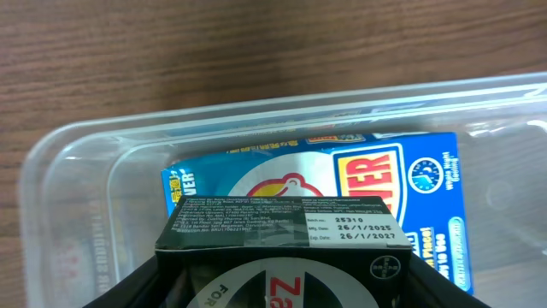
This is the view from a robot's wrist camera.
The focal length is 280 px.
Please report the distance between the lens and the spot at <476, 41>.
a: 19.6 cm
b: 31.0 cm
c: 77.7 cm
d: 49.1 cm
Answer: a: 19.6 cm
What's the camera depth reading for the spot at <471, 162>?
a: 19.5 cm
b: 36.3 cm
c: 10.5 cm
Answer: a: 19.5 cm
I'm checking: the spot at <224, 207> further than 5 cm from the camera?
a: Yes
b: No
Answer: a: Yes
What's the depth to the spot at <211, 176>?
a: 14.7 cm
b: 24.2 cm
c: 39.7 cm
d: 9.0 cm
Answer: a: 14.7 cm
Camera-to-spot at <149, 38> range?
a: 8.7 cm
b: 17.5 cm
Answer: b: 17.5 cm
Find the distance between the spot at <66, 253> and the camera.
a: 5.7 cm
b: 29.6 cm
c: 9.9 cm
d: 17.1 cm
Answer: d: 17.1 cm
